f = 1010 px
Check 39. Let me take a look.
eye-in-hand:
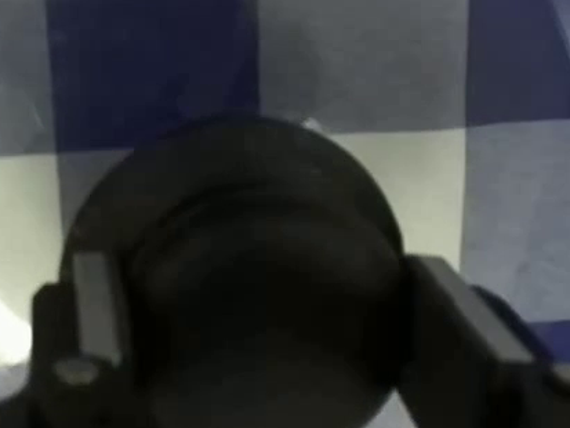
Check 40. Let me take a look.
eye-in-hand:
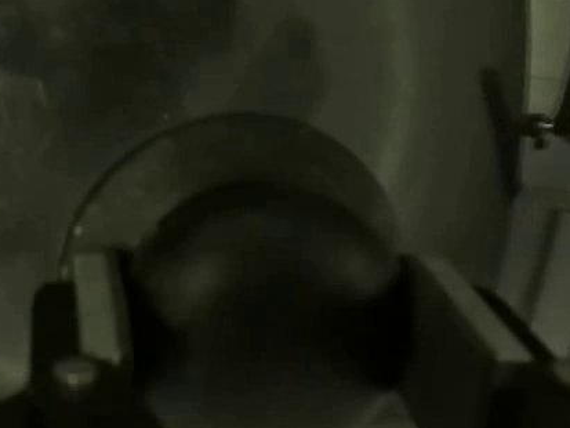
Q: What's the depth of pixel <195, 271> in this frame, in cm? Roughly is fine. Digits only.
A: 15
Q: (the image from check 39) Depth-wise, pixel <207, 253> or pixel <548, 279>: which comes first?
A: pixel <207, 253>
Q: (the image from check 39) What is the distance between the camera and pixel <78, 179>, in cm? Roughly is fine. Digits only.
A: 19
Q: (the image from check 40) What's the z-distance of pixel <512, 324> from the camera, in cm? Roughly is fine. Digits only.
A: 16
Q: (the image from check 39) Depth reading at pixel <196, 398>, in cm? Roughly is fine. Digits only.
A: 15
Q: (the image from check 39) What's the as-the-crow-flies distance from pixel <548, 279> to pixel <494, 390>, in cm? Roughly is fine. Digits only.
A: 9
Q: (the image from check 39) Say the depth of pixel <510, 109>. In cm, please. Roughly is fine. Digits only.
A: 21
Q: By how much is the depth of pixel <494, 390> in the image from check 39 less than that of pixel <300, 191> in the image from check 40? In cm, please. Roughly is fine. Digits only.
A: 2
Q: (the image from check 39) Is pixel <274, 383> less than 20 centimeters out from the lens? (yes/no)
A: Yes.
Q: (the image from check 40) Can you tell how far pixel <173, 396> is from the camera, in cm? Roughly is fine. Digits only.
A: 15
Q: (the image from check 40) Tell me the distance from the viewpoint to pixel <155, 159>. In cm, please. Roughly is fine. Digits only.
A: 17
